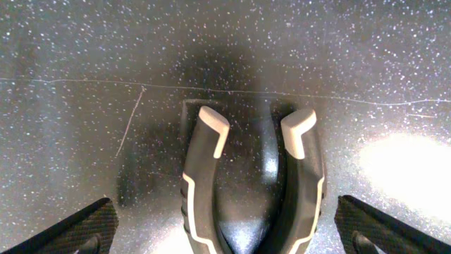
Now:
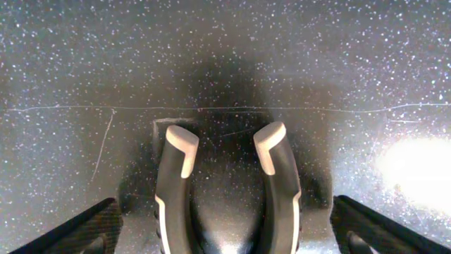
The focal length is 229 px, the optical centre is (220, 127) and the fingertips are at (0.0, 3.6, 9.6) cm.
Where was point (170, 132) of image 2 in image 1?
[204, 112]
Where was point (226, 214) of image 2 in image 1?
[246, 196]
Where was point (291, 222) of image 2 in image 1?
[313, 206]
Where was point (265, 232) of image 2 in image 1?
[284, 215]
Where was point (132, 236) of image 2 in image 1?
[151, 214]
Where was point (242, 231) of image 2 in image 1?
[260, 213]
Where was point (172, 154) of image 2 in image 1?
[205, 134]
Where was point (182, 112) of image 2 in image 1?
[213, 94]
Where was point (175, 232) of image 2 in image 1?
[202, 210]
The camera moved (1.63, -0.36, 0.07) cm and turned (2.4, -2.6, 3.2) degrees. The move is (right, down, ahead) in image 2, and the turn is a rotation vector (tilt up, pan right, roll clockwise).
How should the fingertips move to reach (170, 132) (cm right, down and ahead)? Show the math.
In image 1: (204, 112)
Lens distortion: small
Without the rotation = (204, 112) rotated by (-2.4, 2.6, -3.2) degrees = (214, 122)
Disparity in x = 214 - 170 = 44 px
Pixels from centre = 214 - 220 = -6 px
Depth = (focal length * move right - pixels from centre * move ahead) / disparity = (229 * 1.63 - (-6) * 0.07) / 44 = (373.27 - (-0.42)) / 44 = 373.69 / 44 = 8.5 cm
Right of the camera = (x - centre x) * depth / focal length = (170 - 220) * 8.5 / 229 = -1.9 cm
Down from the camera = (y - centre y) * depth / focal length = (132 - 127) * 8.5 / 229 = 0.2 cm
From the fingertips = (right, down, depth) - fingertips = (-1.9, 0.2, 8.5) - (0.0, 3.6, 9.6) = (-1.9, -3.4, -1.1) cm
Would closing now pinch that exact spot? no
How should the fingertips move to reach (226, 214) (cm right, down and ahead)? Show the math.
In image 1: (246, 196)
Lens distortion: small
Without the rotation = (246, 196) rotated by (-2.4, 2.6, -3.2) degrees = (261, 205)
Disparity in x = 261 - 226 = 35 px
Pixels from centre = 261 - 220 = 41 px
Depth = (focal length * move right - pixels from centre * move ahead) / disparity = (229 * 1.63 - 41 * 0.07) / 35 = (373.27 - 2.87) / 35 = 370.4 / 35 = 10.6 cm
Right of the camera = (x - centre x) * depth / focal length = (226 - 220) * 10.6 / 229 = 0.3 cm
Down from the camera = (y - centre y) * depth / focal length = (214 - 127) * 10.6 / 229 = 4.0 cm
From the fingertips = (right, down, depth) - fingertips = (0.3, 4.0, 10.6) - (0.0, 3.6, 9.6) = (0.3, 0.4, 1.0) cm
Would closing now pinch that exact spot? maybe
